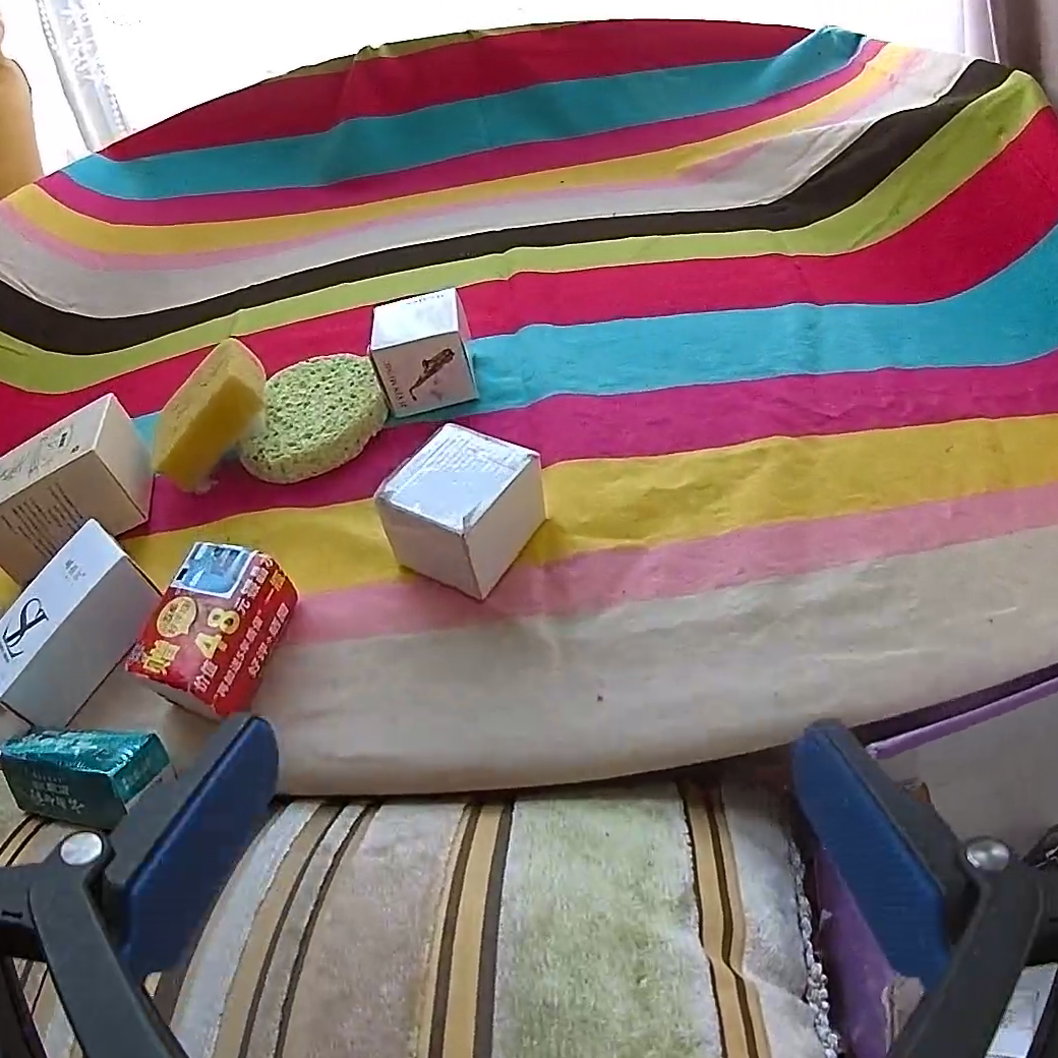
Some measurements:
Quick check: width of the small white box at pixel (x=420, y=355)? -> ~4.2 centimeters.
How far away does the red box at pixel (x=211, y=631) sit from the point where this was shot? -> ~18.4 centimeters.
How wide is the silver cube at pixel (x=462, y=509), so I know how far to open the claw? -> ~5.1 centimeters.
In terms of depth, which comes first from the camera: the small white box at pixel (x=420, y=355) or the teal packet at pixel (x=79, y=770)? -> The teal packet.
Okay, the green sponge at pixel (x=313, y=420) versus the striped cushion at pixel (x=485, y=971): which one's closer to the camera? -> The striped cushion.
